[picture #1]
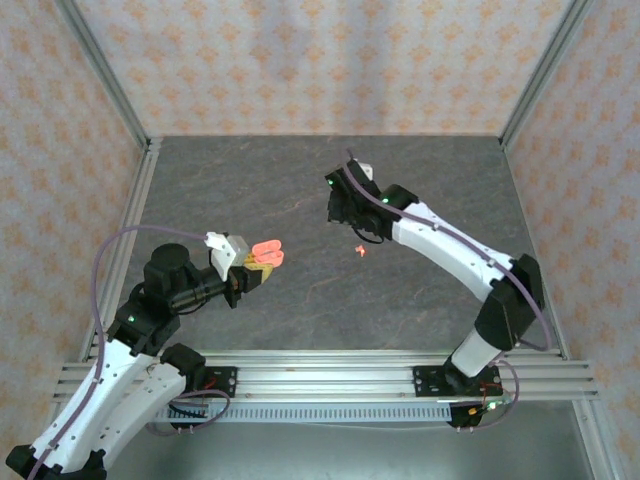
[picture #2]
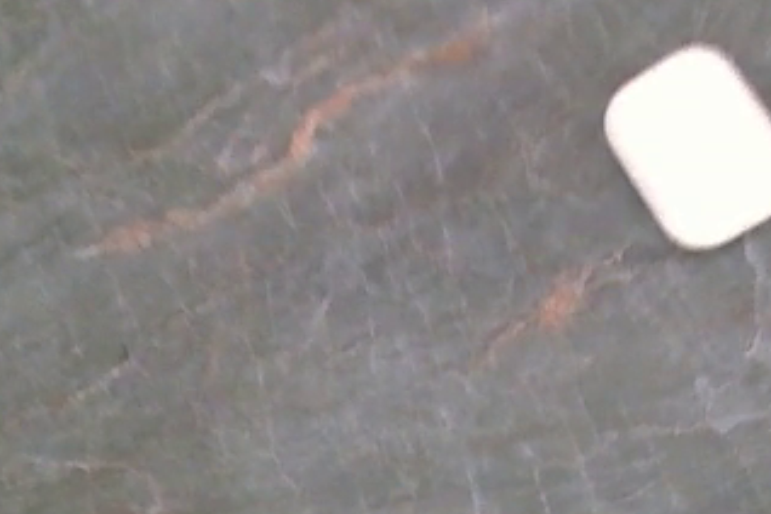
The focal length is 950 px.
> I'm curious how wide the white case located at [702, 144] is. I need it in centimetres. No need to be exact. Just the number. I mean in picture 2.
4
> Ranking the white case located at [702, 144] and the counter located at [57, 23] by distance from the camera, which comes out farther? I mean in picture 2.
counter
